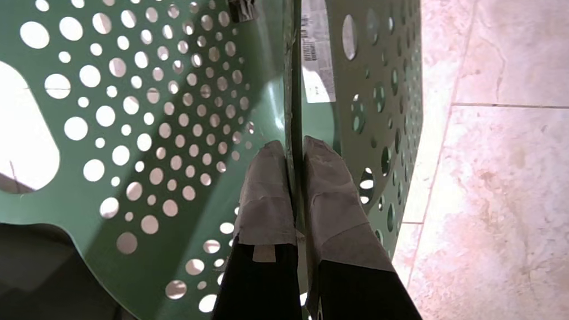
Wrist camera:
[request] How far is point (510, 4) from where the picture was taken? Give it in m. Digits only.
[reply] 0.499
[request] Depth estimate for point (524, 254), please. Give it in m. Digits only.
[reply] 0.644
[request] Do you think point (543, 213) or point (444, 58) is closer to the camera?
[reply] point (444, 58)
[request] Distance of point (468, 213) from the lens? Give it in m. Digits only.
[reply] 0.608
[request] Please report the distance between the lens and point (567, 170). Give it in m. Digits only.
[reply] 0.593
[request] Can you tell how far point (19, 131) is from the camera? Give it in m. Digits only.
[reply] 0.540
